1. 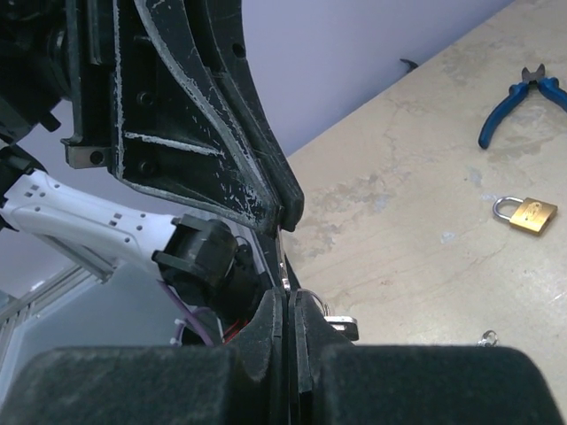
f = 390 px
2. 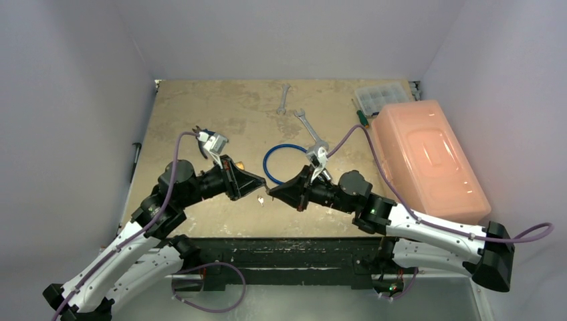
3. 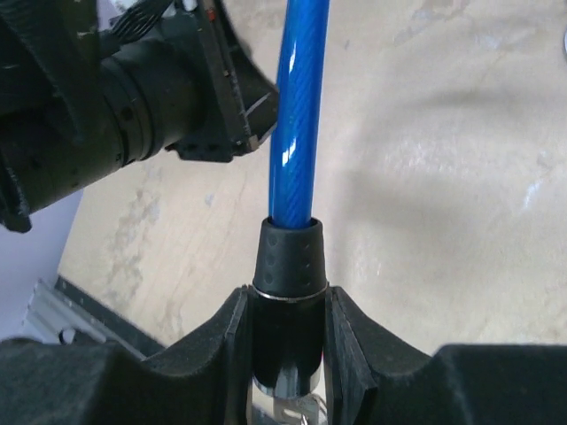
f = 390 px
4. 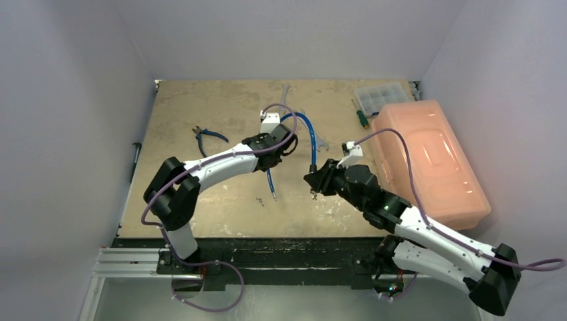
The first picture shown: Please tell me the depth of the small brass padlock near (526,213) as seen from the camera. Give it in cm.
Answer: The camera is 38.9 centimetres from the small brass padlock near (526,213).
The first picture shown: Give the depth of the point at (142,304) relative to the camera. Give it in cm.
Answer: About 63.5 centimetres.
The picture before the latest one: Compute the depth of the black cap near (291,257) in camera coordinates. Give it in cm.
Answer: The camera is 11.6 centimetres from the black cap near (291,257).
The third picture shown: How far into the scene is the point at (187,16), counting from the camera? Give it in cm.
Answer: The point at (187,16) sits about 19.5 centimetres away.
